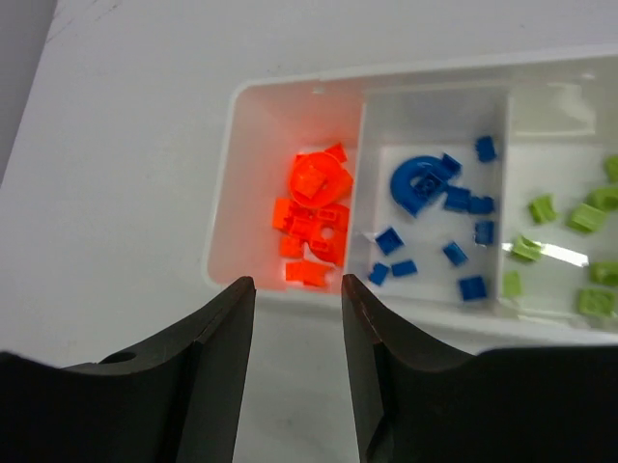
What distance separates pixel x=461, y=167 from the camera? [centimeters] Around 26.4 centimeters.
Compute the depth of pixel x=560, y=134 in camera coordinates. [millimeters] Around 251 millimeters.
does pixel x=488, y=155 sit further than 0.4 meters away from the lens No.
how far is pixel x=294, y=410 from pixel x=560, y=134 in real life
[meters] Around 0.277 meters.
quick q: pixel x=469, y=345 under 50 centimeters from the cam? Yes.
